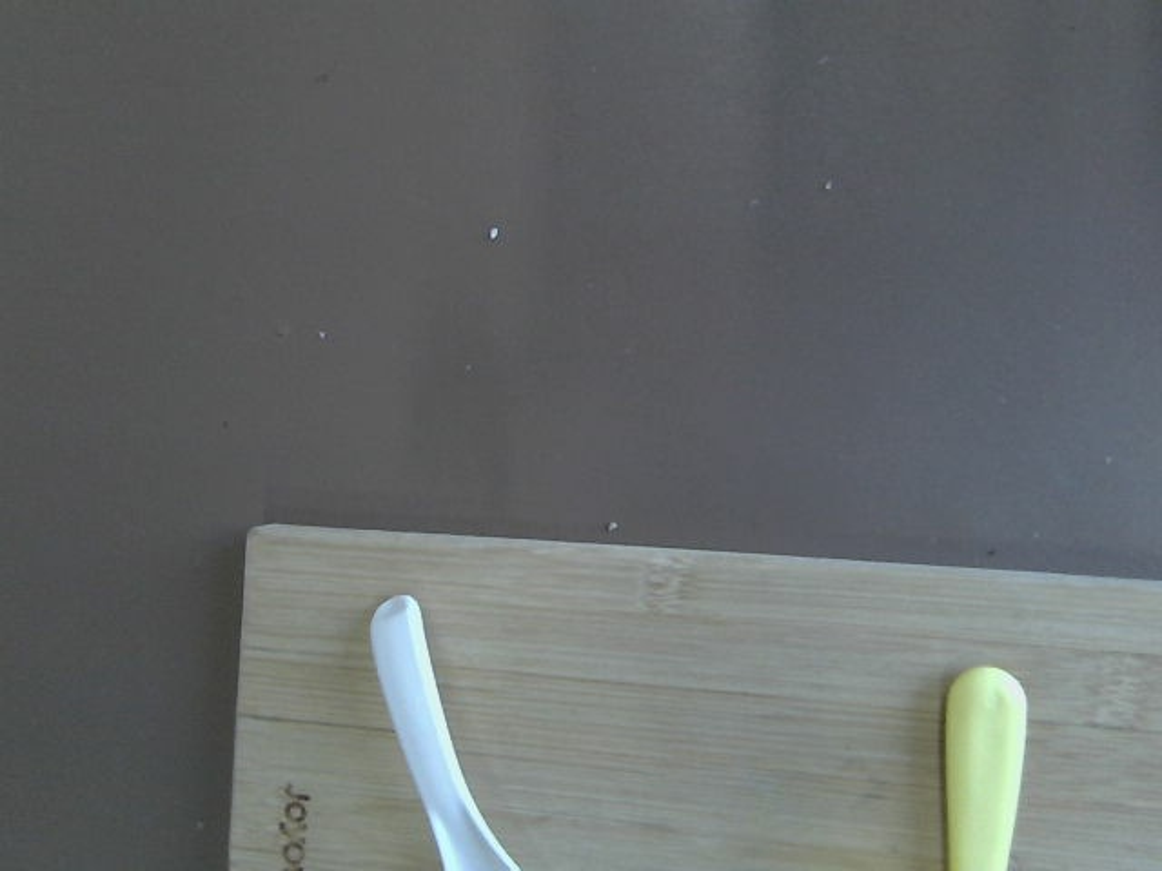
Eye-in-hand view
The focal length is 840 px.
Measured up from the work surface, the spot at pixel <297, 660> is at 1.8cm.
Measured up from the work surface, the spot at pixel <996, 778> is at 2.6cm.
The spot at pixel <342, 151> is 0.0cm above the work surface.
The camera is 28.3cm above the work surface.
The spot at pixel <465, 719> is 1.8cm above the work surface.
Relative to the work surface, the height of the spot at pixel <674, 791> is 1.8cm.
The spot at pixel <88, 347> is 0.0cm above the work surface.
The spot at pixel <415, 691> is 3.3cm above the work surface.
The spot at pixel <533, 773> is 1.8cm above the work surface.
